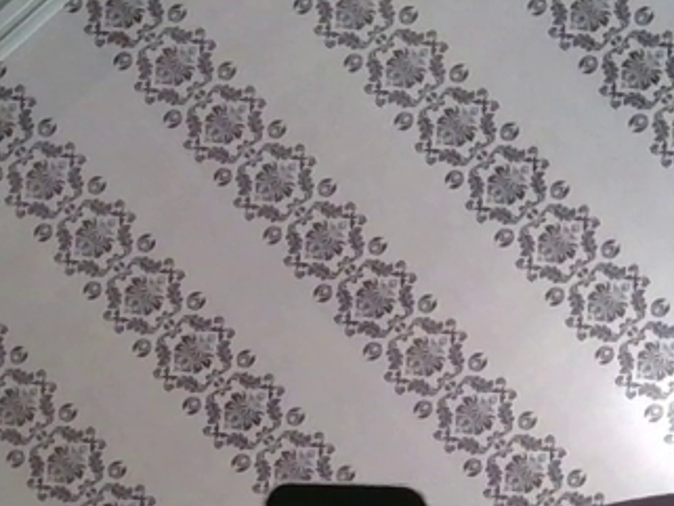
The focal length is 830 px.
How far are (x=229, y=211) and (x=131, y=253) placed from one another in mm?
84

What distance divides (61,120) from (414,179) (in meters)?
0.279

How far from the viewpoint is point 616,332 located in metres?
0.666

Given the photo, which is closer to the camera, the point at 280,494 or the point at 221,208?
the point at 280,494

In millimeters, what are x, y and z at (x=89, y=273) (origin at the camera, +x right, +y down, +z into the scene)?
(-194, 16, 634)

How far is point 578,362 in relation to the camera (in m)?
0.661

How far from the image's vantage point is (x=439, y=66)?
0.674 metres

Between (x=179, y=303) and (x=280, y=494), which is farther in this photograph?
(x=179, y=303)

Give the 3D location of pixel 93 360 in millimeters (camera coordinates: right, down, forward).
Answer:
(-191, 83, 628)

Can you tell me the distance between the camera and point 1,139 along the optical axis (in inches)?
25.11

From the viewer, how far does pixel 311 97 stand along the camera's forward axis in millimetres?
663

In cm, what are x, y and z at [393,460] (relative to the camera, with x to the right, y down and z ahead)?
(4.4, 16.2, 64.1)

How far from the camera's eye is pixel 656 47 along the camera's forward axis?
0.689 m

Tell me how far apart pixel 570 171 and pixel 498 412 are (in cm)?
19.4

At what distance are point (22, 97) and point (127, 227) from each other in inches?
5.20

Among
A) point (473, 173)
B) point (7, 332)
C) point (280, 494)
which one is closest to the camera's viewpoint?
point (280, 494)

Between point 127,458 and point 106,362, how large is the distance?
78mm

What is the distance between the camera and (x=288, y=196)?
654 mm

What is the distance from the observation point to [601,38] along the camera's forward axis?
0.686 metres

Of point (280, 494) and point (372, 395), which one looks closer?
point (280, 494)

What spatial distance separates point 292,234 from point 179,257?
90 millimetres

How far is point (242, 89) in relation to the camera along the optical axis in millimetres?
659

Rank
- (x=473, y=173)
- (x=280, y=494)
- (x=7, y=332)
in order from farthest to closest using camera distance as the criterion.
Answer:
(x=473, y=173) → (x=7, y=332) → (x=280, y=494)
